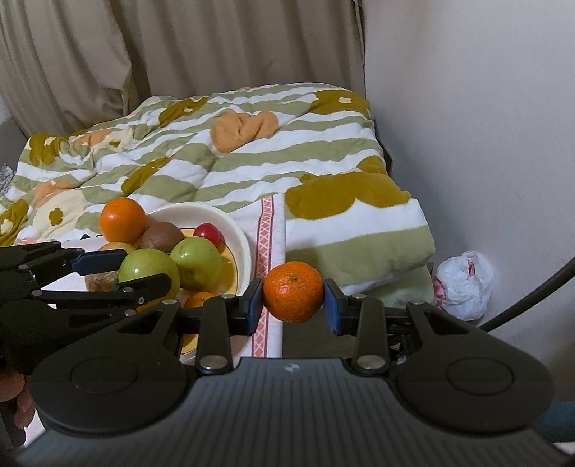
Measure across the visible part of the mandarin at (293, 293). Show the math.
Actual span: about 3.3 cm
Endpoints: (293, 261), (293, 323)
Apparent span = 323 - 261 = 62 px
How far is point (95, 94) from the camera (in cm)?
101.9
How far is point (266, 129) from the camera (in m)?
0.81
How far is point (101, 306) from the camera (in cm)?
12.1
